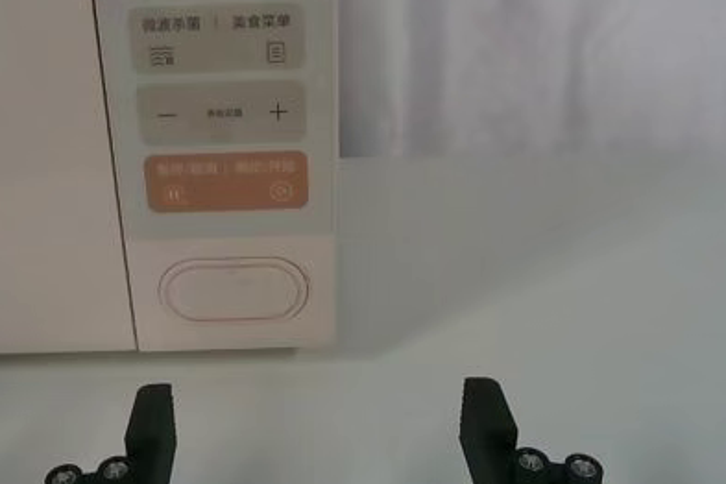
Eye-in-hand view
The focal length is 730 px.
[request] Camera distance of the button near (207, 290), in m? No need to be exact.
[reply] 0.28 metres
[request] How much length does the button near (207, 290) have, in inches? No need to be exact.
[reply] 2 inches
